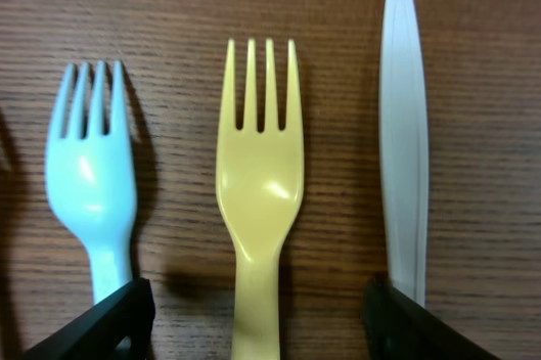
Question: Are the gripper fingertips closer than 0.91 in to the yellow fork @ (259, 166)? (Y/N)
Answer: N

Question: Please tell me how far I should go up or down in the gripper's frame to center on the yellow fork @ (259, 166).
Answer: up by 1.2 in

